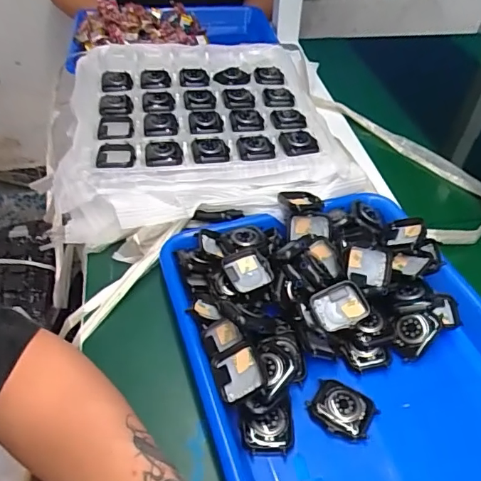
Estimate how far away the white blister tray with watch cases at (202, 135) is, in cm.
60.4
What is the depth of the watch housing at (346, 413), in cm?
36.3
